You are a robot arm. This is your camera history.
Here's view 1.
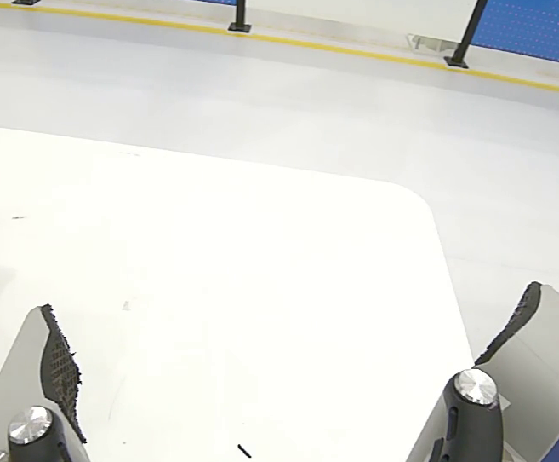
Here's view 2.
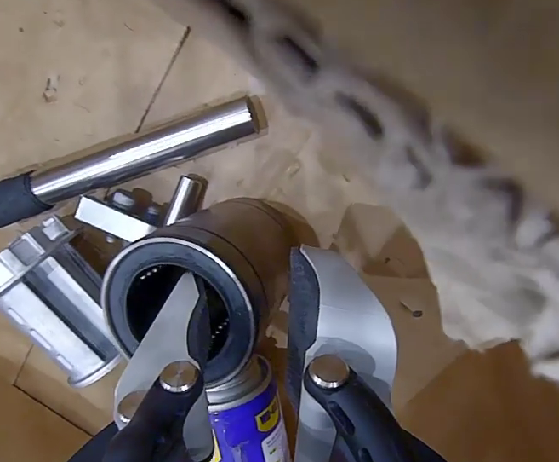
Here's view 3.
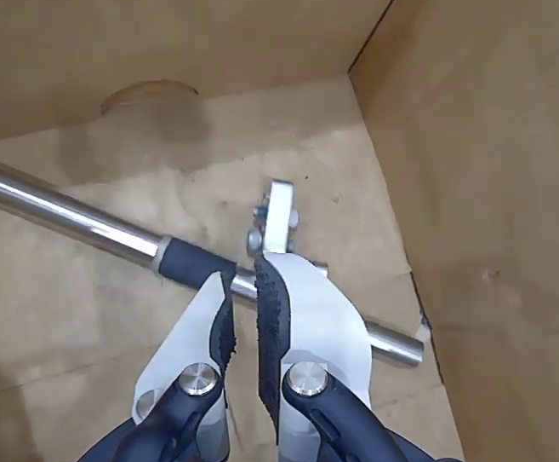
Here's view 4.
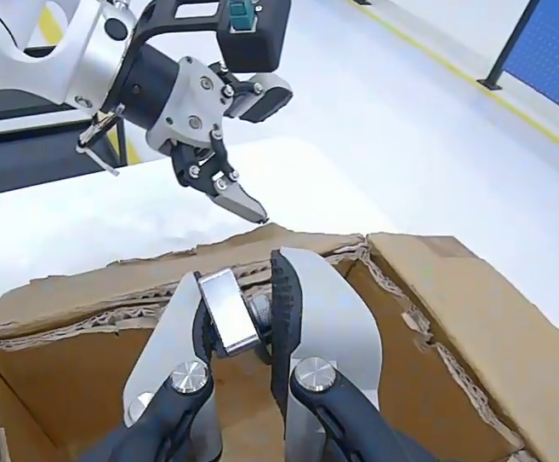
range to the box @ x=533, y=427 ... 20 centimetres.
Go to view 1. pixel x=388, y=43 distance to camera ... 276 centimetres.
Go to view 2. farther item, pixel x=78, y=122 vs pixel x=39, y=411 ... Pixel x=39, y=411.
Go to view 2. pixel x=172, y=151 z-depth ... 17 centimetres.
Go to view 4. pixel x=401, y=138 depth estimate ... 209 centimetres.
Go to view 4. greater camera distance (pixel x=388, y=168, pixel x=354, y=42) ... Pixel x=354, y=42.
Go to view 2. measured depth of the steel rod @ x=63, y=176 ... 18 centimetres.
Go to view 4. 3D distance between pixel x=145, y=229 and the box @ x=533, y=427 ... 39 centimetres.
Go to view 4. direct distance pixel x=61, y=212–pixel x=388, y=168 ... 163 centimetres.
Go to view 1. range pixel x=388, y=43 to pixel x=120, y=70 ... 168 centimetres.
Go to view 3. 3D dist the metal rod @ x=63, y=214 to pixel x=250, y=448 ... 14 centimetres.
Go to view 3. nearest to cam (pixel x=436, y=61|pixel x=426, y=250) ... Pixel x=436, y=61.
